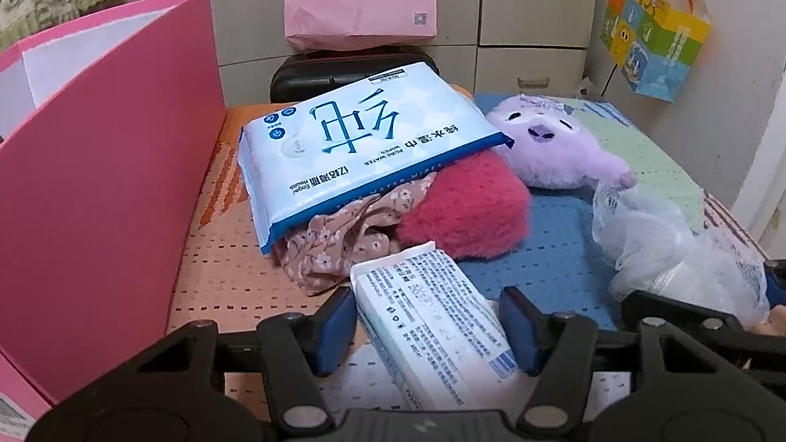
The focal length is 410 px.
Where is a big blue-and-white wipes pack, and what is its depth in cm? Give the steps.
Pixel: (367, 136)
Edges: (247, 192), (460, 94)
Span in pixels = √((460 − 247)² + (192 − 94)²) = 234 px
Actual span ≈ 11.9 cm
Distance = focal length × actual span / span in pixels = 410 × 11.9 / 234 = 20.9 cm
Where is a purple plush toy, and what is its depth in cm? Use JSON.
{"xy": [553, 151], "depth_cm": 21.6}
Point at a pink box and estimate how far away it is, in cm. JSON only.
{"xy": [107, 107], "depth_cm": 11.4}
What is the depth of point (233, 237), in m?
0.197
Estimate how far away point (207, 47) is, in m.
0.251
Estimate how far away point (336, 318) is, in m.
0.123
